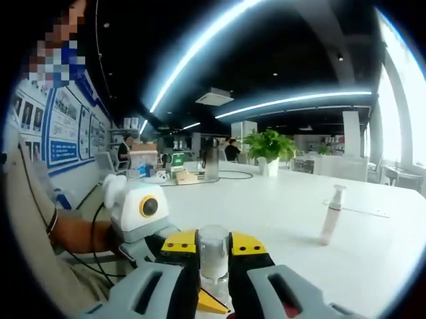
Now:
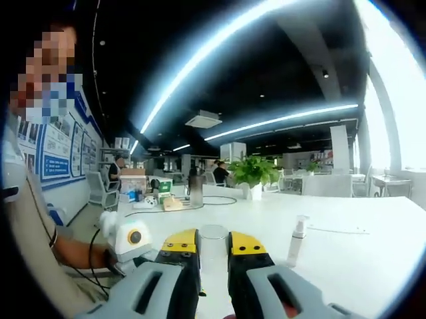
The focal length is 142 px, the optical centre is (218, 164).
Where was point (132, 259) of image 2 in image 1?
[144, 238]
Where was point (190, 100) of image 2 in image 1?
[200, 77]
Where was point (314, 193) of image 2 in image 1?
[329, 174]
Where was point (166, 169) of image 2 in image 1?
[175, 147]
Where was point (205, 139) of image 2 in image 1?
[216, 117]
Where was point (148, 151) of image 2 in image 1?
[157, 130]
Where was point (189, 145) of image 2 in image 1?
[199, 123]
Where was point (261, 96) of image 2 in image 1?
[275, 74]
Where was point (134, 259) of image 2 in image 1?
[145, 238]
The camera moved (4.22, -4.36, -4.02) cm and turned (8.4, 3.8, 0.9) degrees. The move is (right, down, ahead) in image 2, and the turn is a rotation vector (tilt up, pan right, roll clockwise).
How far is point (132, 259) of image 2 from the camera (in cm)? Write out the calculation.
Match in image 1: (144, 238)
Lens distortion: too large to triangulate
Depth by eye ≈ 16.0 cm
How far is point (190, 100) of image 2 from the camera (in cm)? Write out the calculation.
Match in image 1: (200, 77)
Lens distortion: too large to triangulate
Depth by eye ≈ 323.1 cm
